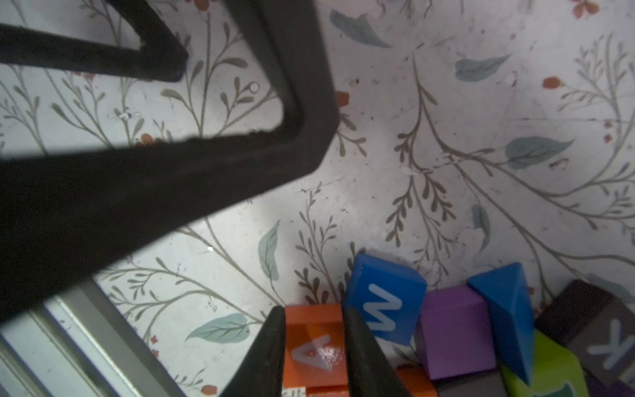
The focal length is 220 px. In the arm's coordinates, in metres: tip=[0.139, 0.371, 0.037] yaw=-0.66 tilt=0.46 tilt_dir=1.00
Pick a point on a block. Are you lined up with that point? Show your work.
Block: at (314, 347)
Going straight down, the gripper lands at: (316, 314)
Gap right in the image ~ -0.001 m
Gap up in the image ~ -0.013 m
Image right, in the arm's axes = (cos(yaw), sin(yaw)) = (cos(-0.66), sin(-0.66)) = (0.790, -0.613)
Image up, in the arm's axes = (-sin(yaw), cos(yaw)) = (0.613, 0.790)
Move = gap right * image right + gap up * image up = -0.001 * (0.790, -0.613) + (-0.013) * (0.613, 0.790) = (-0.009, -0.010) m
New position = tip + move = (0.139, 0.371) + (-0.009, -0.010) = (0.130, 0.361) m
Length of the move = sqrt((-0.009)**2 + (-0.010)**2) = 0.013 m
Lined up (within 0.02 m)? 0.013 < 0.02, so yes
